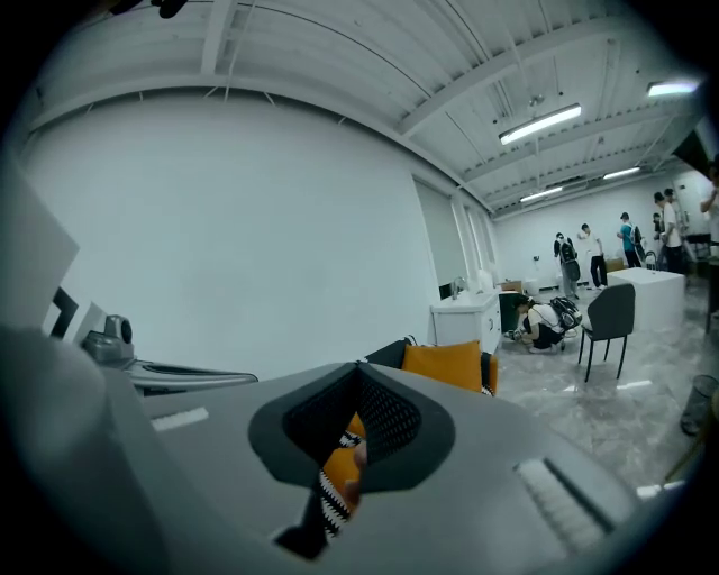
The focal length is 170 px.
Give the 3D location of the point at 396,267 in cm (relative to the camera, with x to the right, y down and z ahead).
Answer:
(29.1, -12.8, 141.0)

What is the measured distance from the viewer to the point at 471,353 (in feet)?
2.925

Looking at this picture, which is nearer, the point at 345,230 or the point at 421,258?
the point at 345,230

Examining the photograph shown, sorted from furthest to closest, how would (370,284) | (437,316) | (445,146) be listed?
(445,146), (437,316), (370,284)

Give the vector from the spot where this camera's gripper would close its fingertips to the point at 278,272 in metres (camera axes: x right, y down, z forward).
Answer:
(-0.446, -0.111, 0.767)

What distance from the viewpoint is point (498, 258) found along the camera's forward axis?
378.3 cm

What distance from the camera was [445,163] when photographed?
234.9cm

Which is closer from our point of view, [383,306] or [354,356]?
[354,356]

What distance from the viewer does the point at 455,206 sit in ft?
9.296

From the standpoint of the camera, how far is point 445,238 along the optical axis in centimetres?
242.2

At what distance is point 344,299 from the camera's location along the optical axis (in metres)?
1.088

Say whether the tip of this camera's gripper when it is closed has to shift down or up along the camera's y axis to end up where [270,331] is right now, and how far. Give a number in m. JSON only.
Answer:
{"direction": "down", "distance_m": 0.201}

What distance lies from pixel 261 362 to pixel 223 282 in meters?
0.443

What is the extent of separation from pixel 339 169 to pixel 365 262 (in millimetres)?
795

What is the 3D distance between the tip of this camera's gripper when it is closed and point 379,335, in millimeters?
1158

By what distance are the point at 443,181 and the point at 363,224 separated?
7.113 feet

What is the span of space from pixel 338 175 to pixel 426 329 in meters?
1.556

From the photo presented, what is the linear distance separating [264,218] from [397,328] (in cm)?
120.1

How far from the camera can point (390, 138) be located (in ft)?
5.788

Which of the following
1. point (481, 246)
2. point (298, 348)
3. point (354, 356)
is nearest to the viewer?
point (298, 348)

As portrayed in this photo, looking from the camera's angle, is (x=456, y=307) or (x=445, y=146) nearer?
(x=456, y=307)

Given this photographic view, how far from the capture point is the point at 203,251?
0.659 metres

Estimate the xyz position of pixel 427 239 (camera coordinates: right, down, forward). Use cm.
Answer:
(73.1, -47.9, 178.7)

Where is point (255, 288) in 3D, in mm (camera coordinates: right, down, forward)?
(-543, 26, 795)

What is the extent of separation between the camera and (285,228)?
3.044 feet

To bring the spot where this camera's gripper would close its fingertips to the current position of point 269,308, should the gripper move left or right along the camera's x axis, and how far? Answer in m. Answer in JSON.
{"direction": "left", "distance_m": 0.473}

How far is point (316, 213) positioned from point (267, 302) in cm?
63.2
